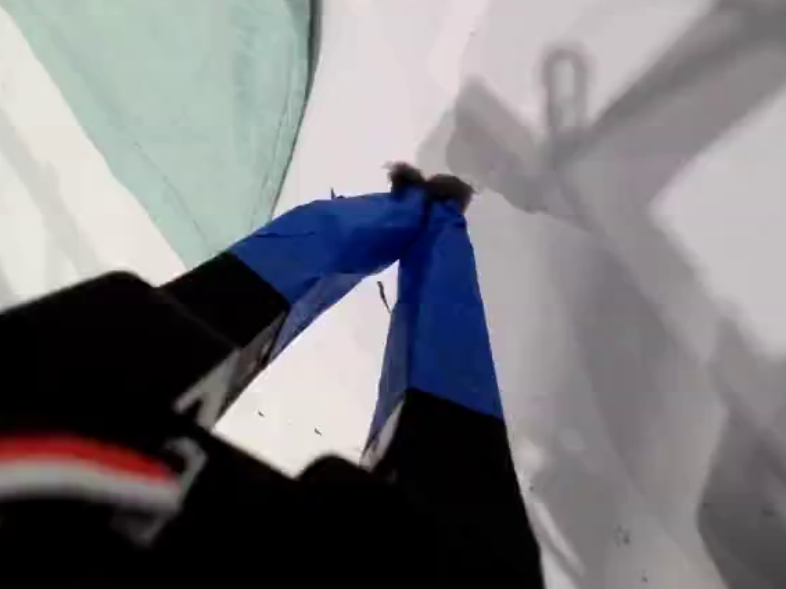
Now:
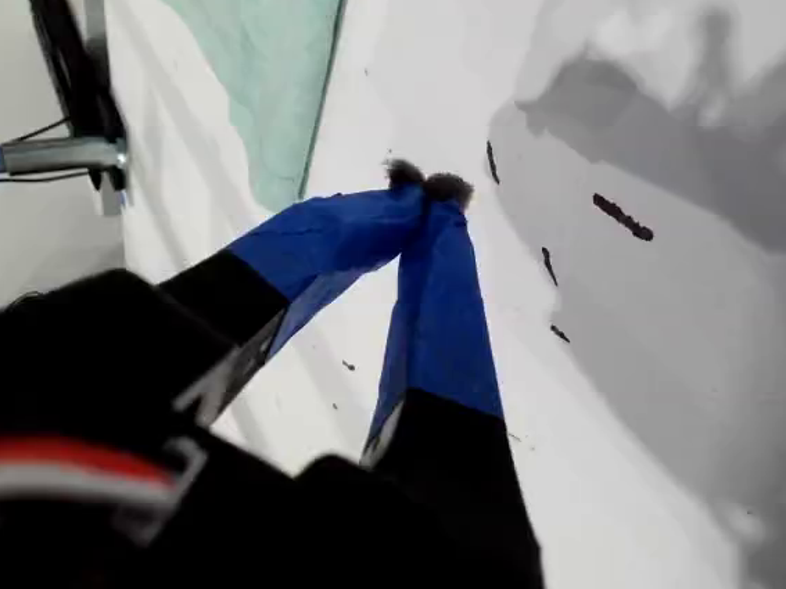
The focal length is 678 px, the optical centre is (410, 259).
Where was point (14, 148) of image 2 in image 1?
out of view
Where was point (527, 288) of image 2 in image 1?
[372, 308]
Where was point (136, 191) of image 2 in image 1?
out of view
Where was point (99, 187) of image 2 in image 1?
out of view
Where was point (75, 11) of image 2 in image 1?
out of view
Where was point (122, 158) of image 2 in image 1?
out of view
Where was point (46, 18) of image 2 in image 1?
out of view
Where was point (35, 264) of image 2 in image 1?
out of view
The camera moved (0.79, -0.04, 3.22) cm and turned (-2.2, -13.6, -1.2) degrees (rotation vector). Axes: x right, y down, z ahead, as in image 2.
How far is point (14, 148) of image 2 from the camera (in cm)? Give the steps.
Match in image 1: out of view, so can't triangulate
Estimated depth ≈ 59.1 cm
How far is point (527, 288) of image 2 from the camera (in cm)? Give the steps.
Match in image 1: (372, 308)
Lens distortion: small
Corrected for the turn = (372, 308) rotated by (2.2, 13.6, 1.2) degrees = (533, 283)
Parallax in x = 533 - 527 = 6 px, too small to triangulate
Estimated depth ≈ 19.6 cm
